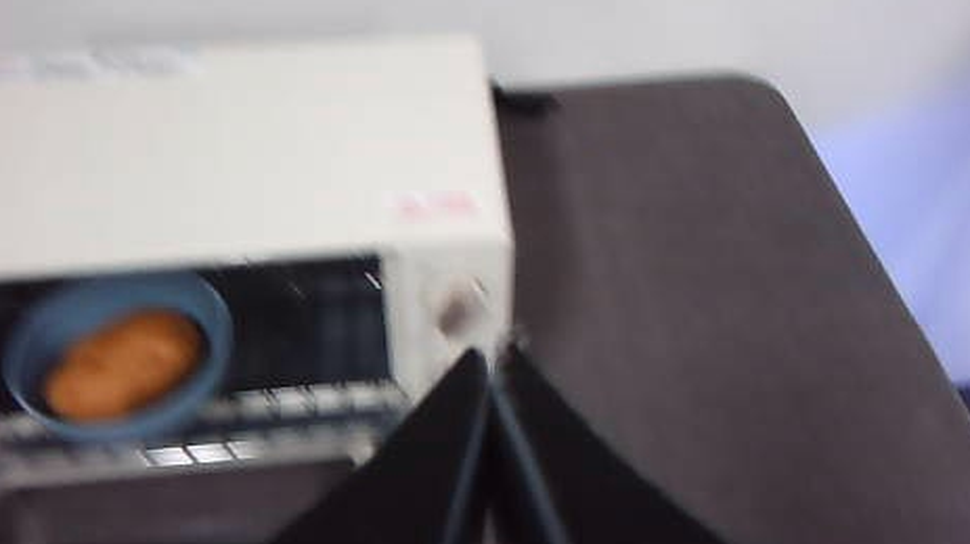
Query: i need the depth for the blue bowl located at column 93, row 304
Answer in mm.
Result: 565
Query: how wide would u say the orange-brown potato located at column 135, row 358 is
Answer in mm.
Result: 50
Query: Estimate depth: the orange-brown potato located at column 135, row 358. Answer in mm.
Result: 533
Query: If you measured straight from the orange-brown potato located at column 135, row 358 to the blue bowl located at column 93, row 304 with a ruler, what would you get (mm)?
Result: 56
